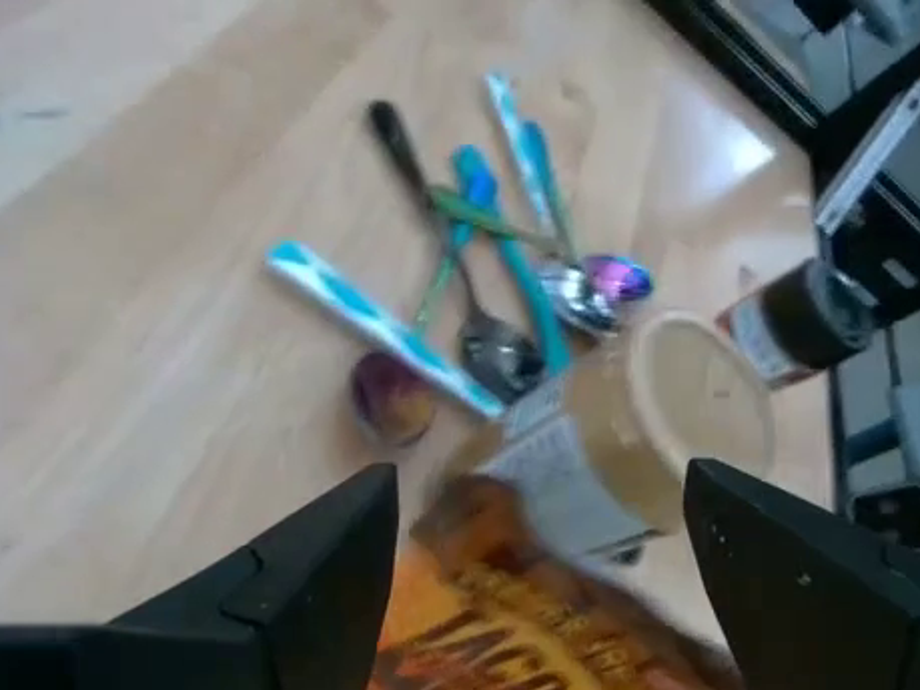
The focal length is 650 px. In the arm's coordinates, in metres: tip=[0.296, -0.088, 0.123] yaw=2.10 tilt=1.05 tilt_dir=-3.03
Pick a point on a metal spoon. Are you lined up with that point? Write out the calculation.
Metal spoon: pixel (502, 360)
Where the gripper would land if lowered vertically: (277, 610)
Error right in the image ≈ 0.073 m
Error up in the image ≈ 0.108 m
Image right, in the arm's axes = (cos(yaw), sin(yaw)) = (cos(2.10), sin(2.10)) = (-0.505, 0.863)
Image up, in the arm's axes = (-sin(yaw), cos(yaw)) = (-0.863, -0.505)
Move = error right × image right + error up × image up = 0.073 × (-0.505, 0.863) + 0.108 × (-0.863, -0.505) = (-0.130, 0.008) m
Goal = tip + move = (0.296, -0.088) + (-0.130, 0.008) = (0.166, -0.080) m
Length of the move = √((-0.130)² + 0.008²) = 0.130 m
Lined up (within 0.02 m)? 0.130 ≥ 0.02, so no
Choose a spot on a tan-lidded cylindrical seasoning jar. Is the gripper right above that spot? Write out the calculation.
Tan-lidded cylindrical seasoning jar: pixel (658, 402)
Where the gripper would land if lowered vertically: (277, 610)
Error right in the image ≈ 0.048 m
Error up in the image ≈ 0.035 m
Image right, in the arm's axes = (cos(yaw), sin(yaw)) = (cos(2.10), sin(2.10)) = (-0.505, 0.863)
Image up, in the arm's axes = (-sin(yaw), cos(yaw)) = (-0.863, -0.505)
Move = error right × image right + error up × image up = 0.048 × (-0.505, 0.863) + 0.035 × (-0.863, -0.505) = (-0.054, 0.024) m
Goal = tip + move = (0.296, -0.088) + (-0.054, 0.024) = (0.242, -0.064) m
Length of the move = √((-0.054)² + 0.024²) = 0.059 m
Lined up (within 0.02 m)? 0.059 ≥ 0.02, so no
